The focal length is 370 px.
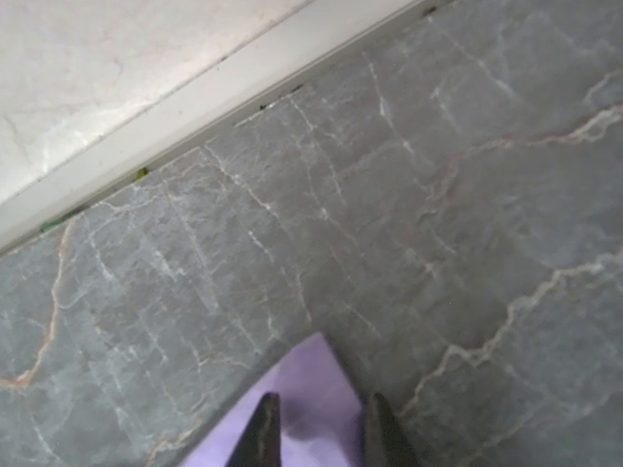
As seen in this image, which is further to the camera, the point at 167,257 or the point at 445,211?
the point at 167,257

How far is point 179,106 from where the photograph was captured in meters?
0.14

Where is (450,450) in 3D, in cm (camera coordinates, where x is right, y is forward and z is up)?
(3.4, 9.4, -4.9)

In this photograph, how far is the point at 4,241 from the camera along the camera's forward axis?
181 mm

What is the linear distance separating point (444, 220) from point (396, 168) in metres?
0.02

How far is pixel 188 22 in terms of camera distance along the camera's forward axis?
120mm

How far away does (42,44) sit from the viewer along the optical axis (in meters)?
0.11

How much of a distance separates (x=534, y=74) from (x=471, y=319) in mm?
59

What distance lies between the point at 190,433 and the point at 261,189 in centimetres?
7.6

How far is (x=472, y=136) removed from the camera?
0.09 m

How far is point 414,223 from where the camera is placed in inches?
3.82

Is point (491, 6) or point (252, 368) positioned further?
point (252, 368)

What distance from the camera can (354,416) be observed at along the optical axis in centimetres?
9.8

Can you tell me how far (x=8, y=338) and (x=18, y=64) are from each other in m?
0.10

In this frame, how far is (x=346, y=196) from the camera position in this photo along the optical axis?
0.10 m

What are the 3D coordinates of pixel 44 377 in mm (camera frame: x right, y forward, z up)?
(-101, 150, -51)

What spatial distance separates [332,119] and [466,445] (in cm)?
8.6

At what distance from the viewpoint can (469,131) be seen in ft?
0.30

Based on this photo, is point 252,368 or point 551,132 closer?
point 551,132

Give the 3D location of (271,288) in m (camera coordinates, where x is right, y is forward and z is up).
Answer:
(-0.012, 0.113, -0.015)

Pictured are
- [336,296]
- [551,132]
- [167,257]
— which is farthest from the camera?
[167,257]

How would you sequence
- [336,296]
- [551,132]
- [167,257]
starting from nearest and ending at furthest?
[551,132] < [336,296] < [167,257]

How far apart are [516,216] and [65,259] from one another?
0.16 m
